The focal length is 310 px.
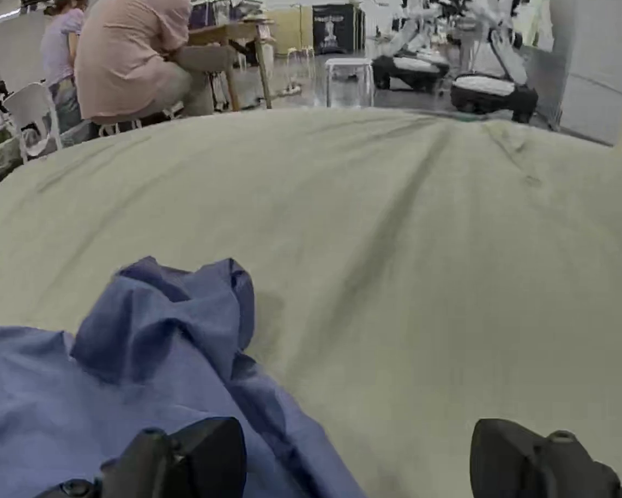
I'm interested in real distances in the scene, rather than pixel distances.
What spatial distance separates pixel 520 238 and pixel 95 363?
0.373 metres

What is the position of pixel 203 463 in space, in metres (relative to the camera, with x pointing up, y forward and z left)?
(-0.075, 0.091, 0.042)

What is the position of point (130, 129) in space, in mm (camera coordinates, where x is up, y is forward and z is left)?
(509, 1130, 772)

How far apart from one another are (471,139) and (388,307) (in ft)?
1.238

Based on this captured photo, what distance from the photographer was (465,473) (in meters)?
0.106

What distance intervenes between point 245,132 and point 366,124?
8.11 inches

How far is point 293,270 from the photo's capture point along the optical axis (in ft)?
0.750

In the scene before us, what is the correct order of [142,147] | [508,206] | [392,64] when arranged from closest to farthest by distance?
[508,206] → [142,147] → [392,64]

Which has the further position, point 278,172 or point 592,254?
point 278,172

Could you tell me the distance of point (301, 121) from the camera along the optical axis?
0.526m

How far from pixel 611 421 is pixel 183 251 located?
13.40 inches

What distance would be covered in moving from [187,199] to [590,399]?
0.401 metres

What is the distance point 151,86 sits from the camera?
1037 millimetres

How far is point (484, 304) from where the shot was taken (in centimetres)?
18.4

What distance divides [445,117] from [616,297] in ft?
1.551

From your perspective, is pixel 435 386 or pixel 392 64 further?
pixel 392 64

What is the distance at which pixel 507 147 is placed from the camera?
1.340 ft

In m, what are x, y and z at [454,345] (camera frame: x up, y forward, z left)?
(-0.057, 0.163, -0.084)

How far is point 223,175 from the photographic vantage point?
37.5 cm

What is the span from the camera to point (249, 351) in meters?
0.180

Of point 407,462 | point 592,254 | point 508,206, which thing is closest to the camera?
point 407,462

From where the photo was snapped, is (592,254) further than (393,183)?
No

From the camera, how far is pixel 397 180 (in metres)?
0.326
